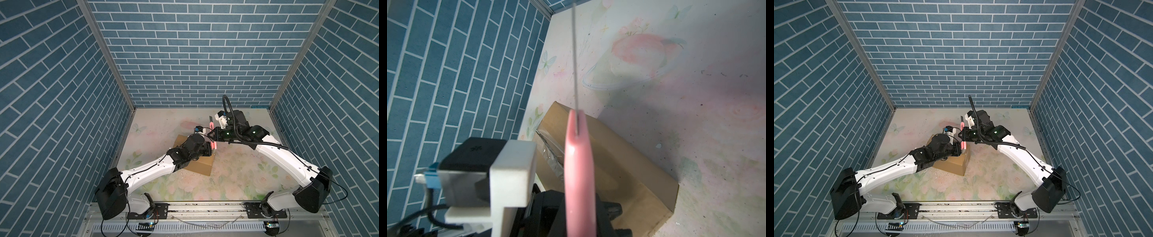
Tell me how far into the scene the pink knife at 578,174 sits, measured from the camera. A rough figure will do.
Answer:
~6 centimetres
For this photo, is the spot at 510,83 or the spot at 582,128 closer to the camera?
Answer:
the spot at 582,128
Estimate how far from the lens the spot at 682,145 is. A rough figure will do.
Answer:
~27 centimetres
How far off is the spot at 479,93 from whoever took this picture? A rough figure will do.
Answer:
~54 centimetres
What distance separates the spot at 712,147 from the camera? A rough figure will do.
Answer:
~24 centimetres
Depth of the spot at 449,136 from the viewer? A rough figure will do.
Answer:
~51 centimetres
